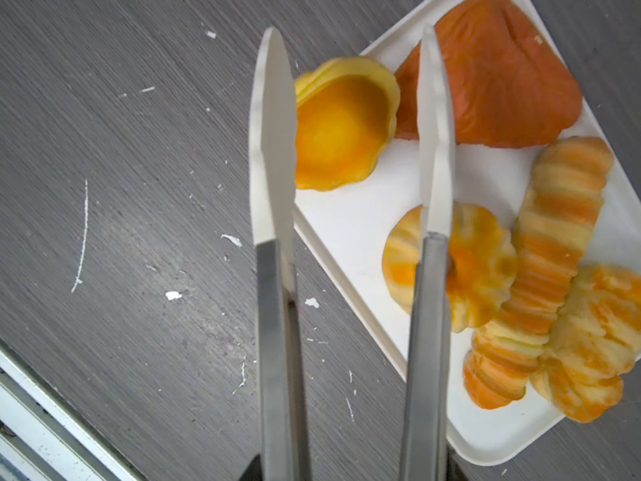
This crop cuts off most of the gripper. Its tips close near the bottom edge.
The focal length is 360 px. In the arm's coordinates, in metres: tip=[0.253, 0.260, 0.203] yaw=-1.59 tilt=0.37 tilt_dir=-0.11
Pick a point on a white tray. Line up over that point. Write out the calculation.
White tray: at (346, 218)
Spot straight below the gripper: (341, 308)
Gap right in the picture ≈ 0.004 m
Gap up in the picture ≈ 0.066 m
Picture right, in the arm's axes = (cos(yaw), sin(yaw)) = (cos(-1.59), sin(-1.59)) = (-0.019, -1.000)
Picture up, in the arm's axes = (-sin(yaw), cos(yaw)) = (1.000, -0.019)
Move = gap right × picture right + gap up × picture up = 0.004 × (-0.019, -1.000) + 0.066 × (1.000, -0.019) = (0.066, -0.005) m
New position = tip + move = (0.253, 0.260) + (0.066, -0.005) = (0.319, 0.255) m
Length of the move = √(0.066² + (-0.005)²) = 0.066 m
Lined up before the move (within 0.02 m)? 0.066 ≥ 0.02, so no
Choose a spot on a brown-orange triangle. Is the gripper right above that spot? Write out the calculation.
Brown-orange triangle: at (511, 82)
Spot straight below the gripper: (341, 308)
Gap right in the picture ≈ 0.105 m
Gap up in the picture ≈ 0.145 m
Picture right, in the arm's axes = (cos(yaw), sin(yaw)) = (cos(-1.59), sin(-1.59)) = (-0.019, -1.000)
Picture up, in the arm's axes = (-sin(yaw), cos(yaw)) = (1.000, -0.019)
Move = gap right × picture right + gap up × picture up = 0.105 × (-0.019, -1.000) + 0.145 × (1.000, -0.019) = (0.143, -0.108) m
New position = tip + move = (0.253, 0.260) + (0.143, -0.108) = (0.396, 0.152) m
Length of the move = √(0.143² + (-0.108)²) = 0.179 m
Lined up (within 0.02 m)? 0.179 ≥ 0.02, so no
